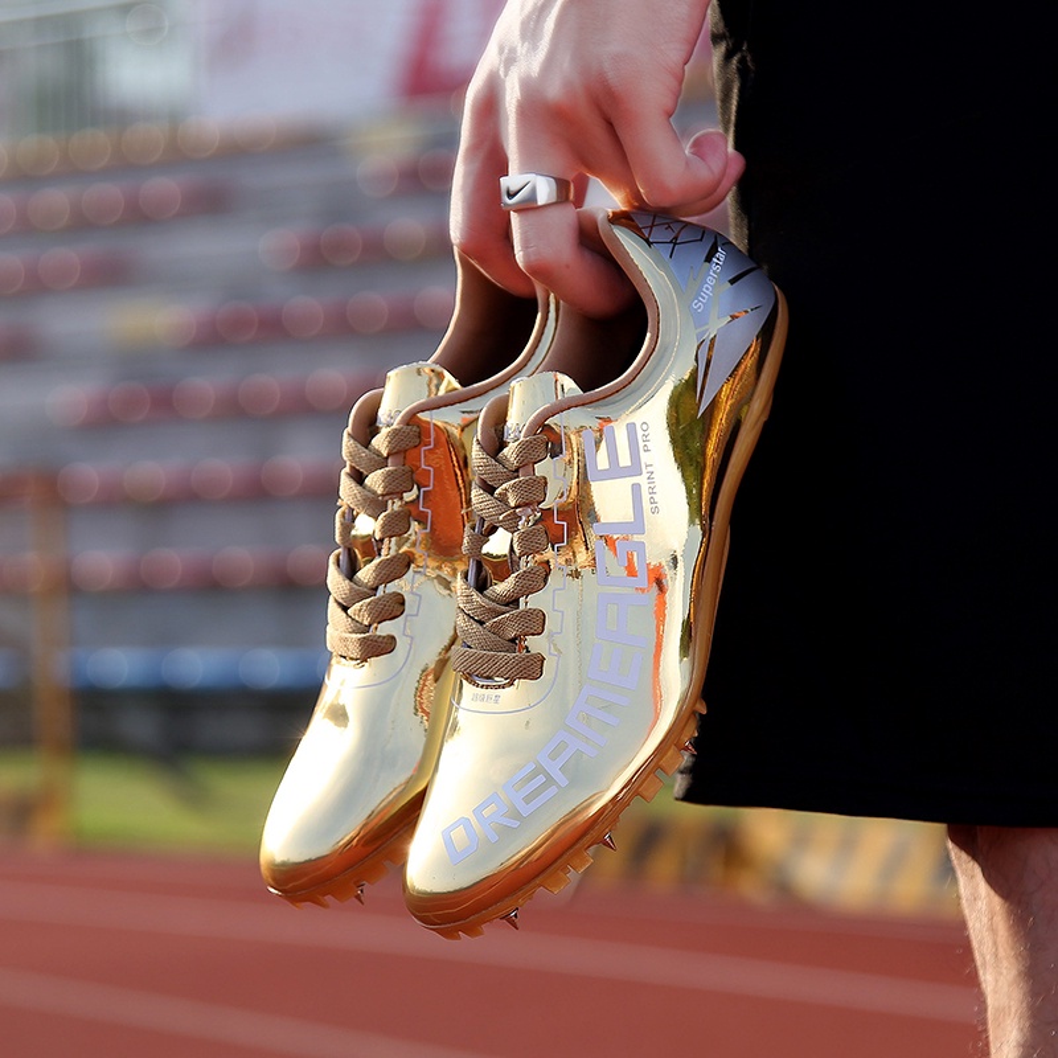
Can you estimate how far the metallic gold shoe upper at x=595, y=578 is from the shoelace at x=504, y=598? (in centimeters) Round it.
3 cm.
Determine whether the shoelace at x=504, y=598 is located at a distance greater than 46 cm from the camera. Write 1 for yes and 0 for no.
1
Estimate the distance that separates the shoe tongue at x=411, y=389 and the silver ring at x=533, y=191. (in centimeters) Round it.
9 cm.
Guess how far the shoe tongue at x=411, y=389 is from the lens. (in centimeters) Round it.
81 cm.
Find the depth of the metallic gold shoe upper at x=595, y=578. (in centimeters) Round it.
76 cm.
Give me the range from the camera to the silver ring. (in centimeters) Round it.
76 cm.
